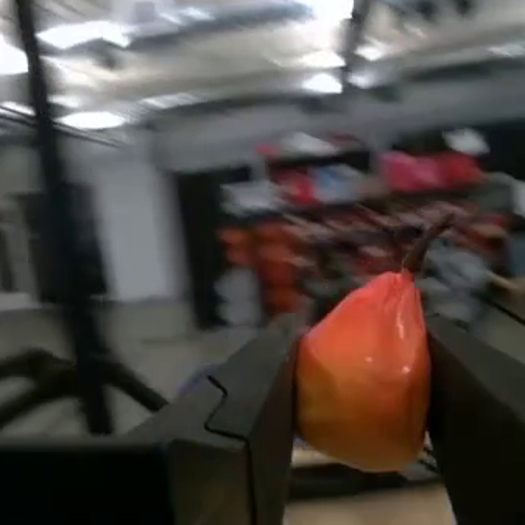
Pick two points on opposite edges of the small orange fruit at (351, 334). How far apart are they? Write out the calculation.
True size ≈ 2.3 cm
Opposite edges: (310, 329), (427, 345)
Apparent size = √((427 − 310)² + (345 − 329)²) = 118 px
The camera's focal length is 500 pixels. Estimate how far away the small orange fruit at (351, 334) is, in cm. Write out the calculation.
Distance from the camera = focal length × true size ÷ apparent size = 500 × 2.3 ÷ 118 = 9.7 cm
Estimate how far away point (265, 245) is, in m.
2.81
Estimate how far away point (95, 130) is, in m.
5.29
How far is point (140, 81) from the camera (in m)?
4.52
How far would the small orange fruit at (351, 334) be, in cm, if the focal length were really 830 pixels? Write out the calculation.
Distance from the camera = focal length × true size ÷ apparent size = 830 × 2.3 ÷ 118 = 16.2 cm
